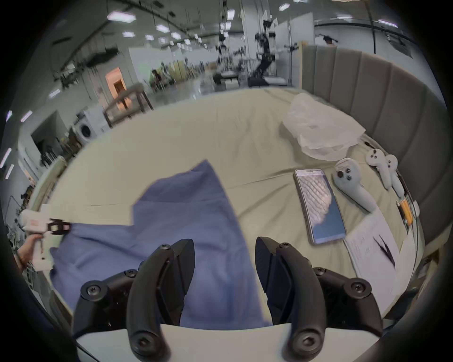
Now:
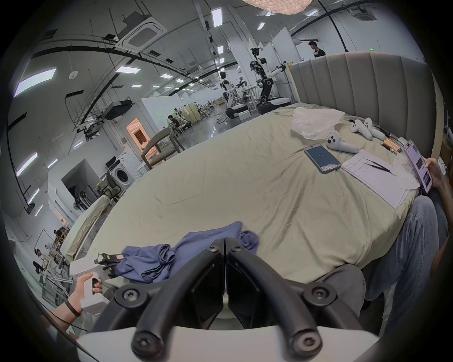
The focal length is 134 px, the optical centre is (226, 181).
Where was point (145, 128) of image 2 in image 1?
[125, 79]
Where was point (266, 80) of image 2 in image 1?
[267, 55]
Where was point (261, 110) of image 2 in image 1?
[250, 83]
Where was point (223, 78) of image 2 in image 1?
[221, 41]
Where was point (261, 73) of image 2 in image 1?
[264, 46]
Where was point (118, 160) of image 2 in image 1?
[84, 115]
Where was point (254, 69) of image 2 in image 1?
[258, 41]
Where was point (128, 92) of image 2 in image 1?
[117, 40]
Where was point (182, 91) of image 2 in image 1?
[176, 47]
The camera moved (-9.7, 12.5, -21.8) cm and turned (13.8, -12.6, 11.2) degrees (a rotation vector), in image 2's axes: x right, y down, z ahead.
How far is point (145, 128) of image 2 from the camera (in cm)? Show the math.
Match in image 1: (125, 79)
Lens distortion: too large to triangulate
Depth by eye: about 620.8 cm
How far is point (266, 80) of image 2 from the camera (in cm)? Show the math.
Match in image 1: (267, 55)
Lens distortion: too large to triangulate
Depth by eye: about 208.9 cm
